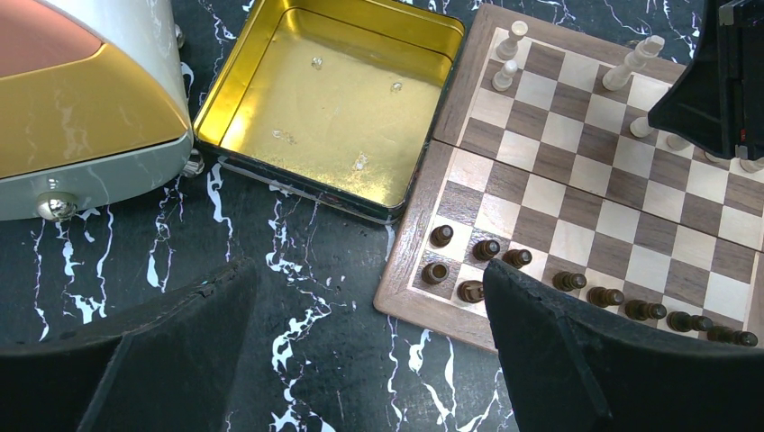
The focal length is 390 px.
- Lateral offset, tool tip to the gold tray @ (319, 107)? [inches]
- left 1.9 inches
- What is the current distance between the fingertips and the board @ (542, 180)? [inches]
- approximately 8.6 inches
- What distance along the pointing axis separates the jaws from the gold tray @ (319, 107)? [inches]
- approximately 8.5 inches
